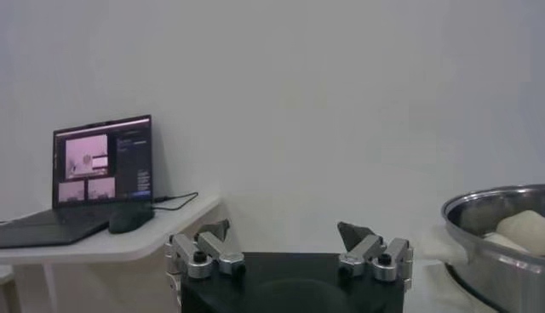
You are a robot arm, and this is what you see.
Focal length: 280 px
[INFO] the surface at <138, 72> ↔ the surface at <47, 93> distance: 35.0cm
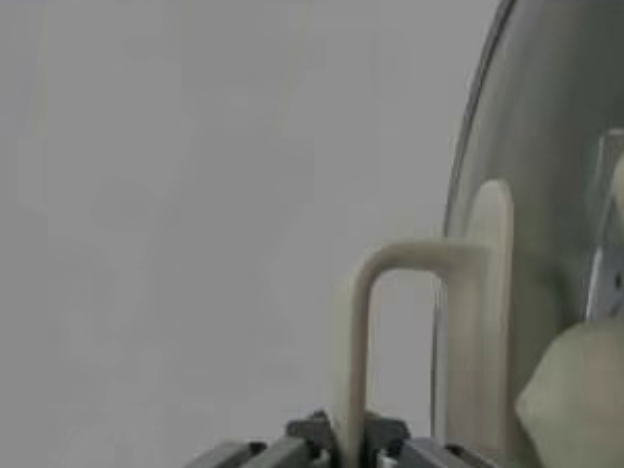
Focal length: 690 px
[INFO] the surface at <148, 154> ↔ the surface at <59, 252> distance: 10.3cm
